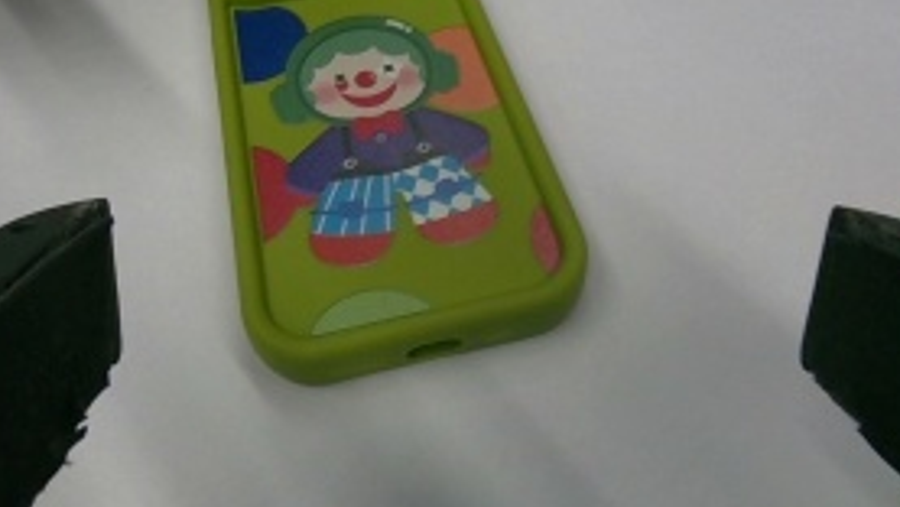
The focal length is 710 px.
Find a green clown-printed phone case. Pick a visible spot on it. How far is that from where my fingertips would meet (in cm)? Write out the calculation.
Where the fingertips would meet: at (445, 210), depth ≈ 11.2 cm
Green clown-printed phone case: at (411, 245), depth ≈ 15.7 cm
Ahead = object depth - fingertip depth = 15.7 - 11.2 = 4.5 cm
Right of the fingertips ≈ -0.4 cm
Down from the fingertips ≈ 1.0 cm
Total distance = sqrt(ahead^2 + right^2 + down^2) = sqrt(4.5^2 + (-0.4)^2 + 1.0^2) = 4.6 cm
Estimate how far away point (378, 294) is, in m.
0.151
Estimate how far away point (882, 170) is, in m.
0.172
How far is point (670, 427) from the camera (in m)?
0.140
